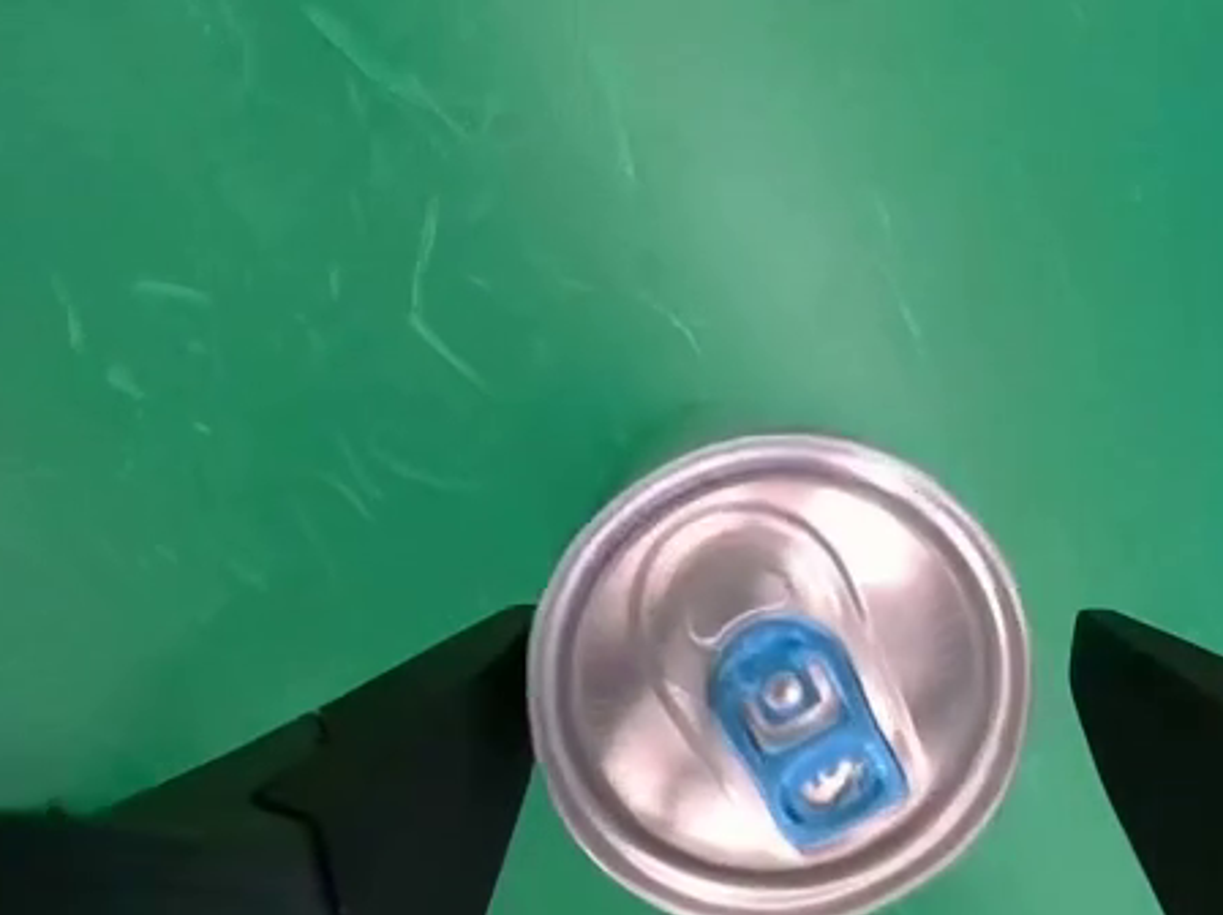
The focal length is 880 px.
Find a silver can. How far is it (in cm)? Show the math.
Pixel: (780, 652)
Opposite edges: (529, 683), (1028, 683)
Size in the image = 1028 - 529 = 499 px
Physical size ≈ 4.8 cm
Depth = focal length · physical size / size in the image = 880 · 4.8 / 499 = 8.5 cm
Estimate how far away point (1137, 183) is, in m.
0.21
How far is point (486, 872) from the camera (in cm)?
8.6
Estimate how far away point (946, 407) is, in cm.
21.6
